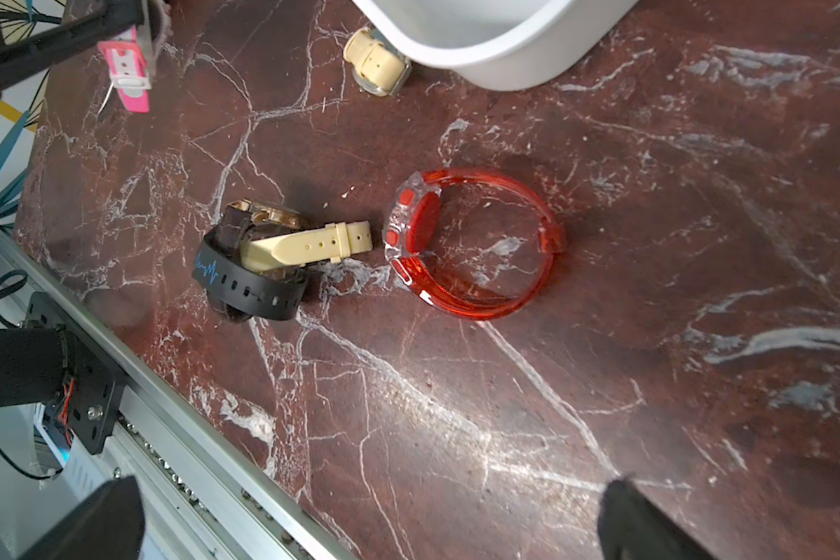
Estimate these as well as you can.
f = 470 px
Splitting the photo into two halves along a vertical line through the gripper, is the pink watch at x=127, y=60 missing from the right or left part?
right
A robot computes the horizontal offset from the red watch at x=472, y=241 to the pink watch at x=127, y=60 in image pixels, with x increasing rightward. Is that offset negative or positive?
negative
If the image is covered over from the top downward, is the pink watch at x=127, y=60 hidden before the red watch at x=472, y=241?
yes
